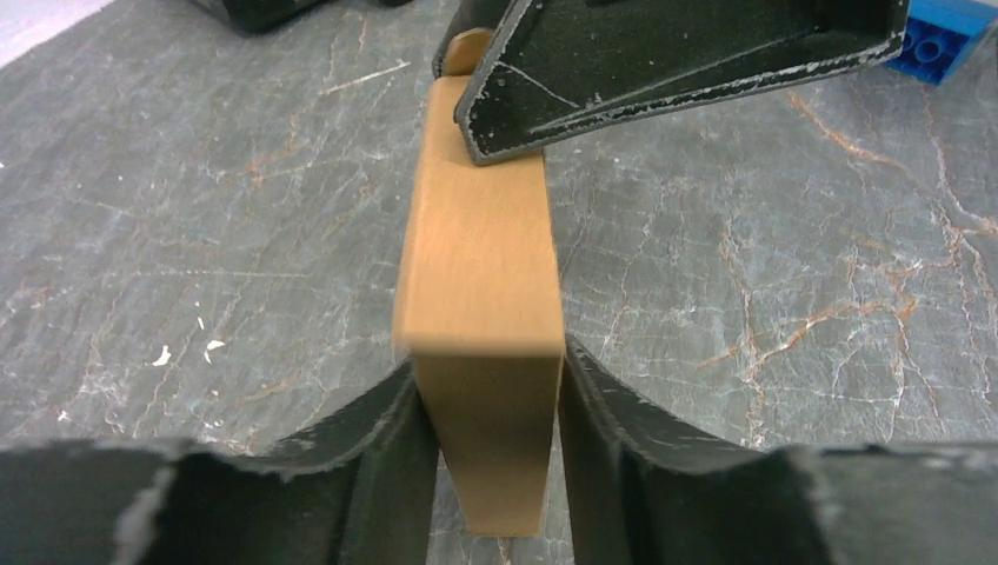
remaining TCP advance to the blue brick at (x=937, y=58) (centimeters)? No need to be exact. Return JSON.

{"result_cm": 22}

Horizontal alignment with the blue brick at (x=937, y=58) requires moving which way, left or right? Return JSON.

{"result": "right"}

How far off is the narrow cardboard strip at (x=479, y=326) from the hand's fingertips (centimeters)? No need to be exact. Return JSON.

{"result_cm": 6}

